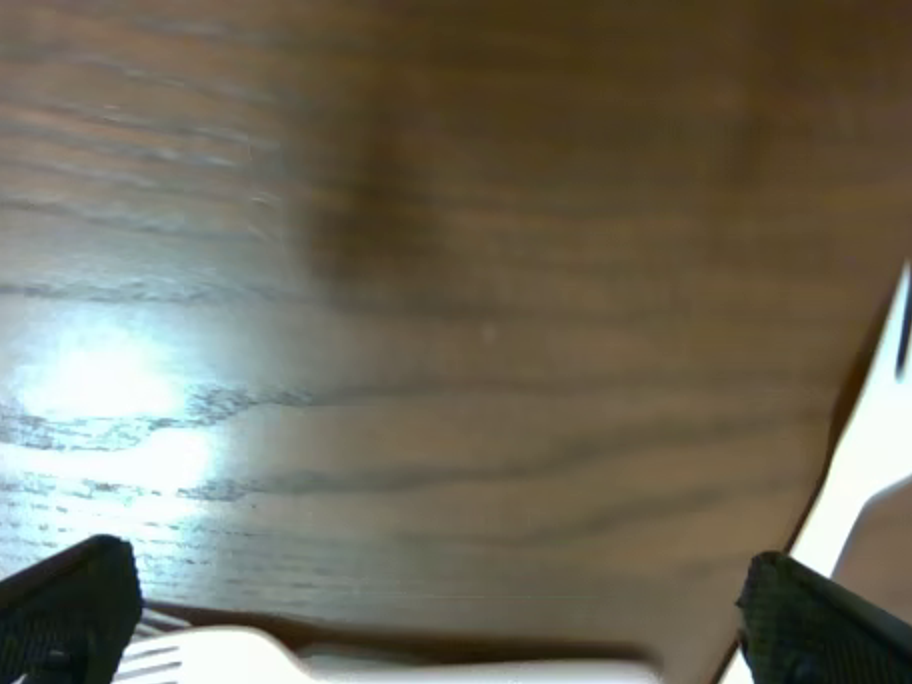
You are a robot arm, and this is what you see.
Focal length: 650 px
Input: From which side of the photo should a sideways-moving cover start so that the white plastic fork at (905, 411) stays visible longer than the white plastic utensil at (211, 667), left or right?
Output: left
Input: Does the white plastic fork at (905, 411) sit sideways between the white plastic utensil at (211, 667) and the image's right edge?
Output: yes
